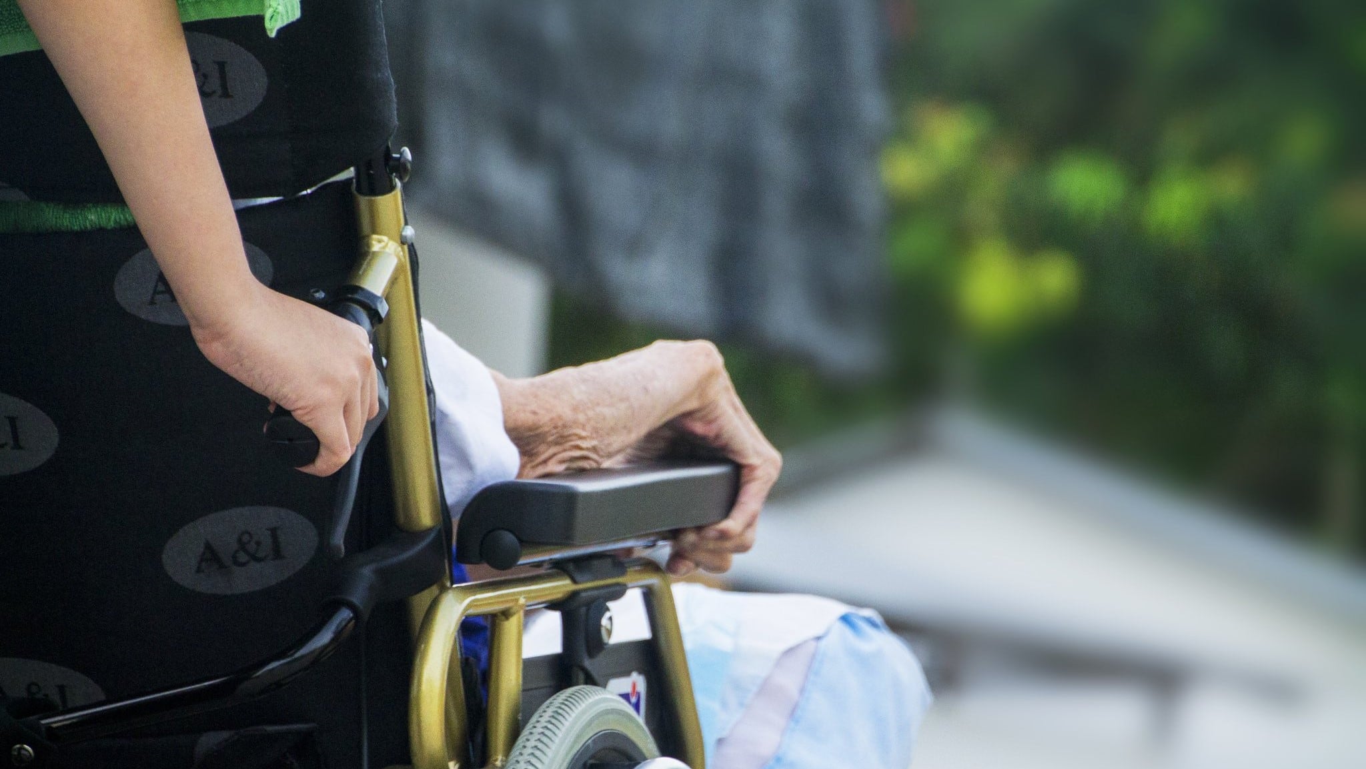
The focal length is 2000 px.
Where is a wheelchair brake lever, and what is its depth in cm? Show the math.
Position in the image: (306, 440)
Edge pixels: (328, 552), (358, 298)
Span in pixels = √((358 − 328)² + (552 − 298)²) = 256 px
Actual span ≈ 14.1 cm
Distance = focal length × actual span ÷ span in pixels = 2000 × 14.1 ÷ 256 = 110.2 cm
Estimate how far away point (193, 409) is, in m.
1.150
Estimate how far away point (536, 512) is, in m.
1.246
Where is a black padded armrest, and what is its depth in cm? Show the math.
Position in the image: (591, 511)
Edge pixels: (458, 533), (736, 484)
Span in pixels = √((736 − 458)² + (533 − 484)²) = 282 px
Actual span ≈ 18.0 cm
Distance = focal length × actual span ÷ span in pixels = 2000 × 18.0 ÷ 282 = 127.7 cm
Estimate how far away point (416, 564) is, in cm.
119.9
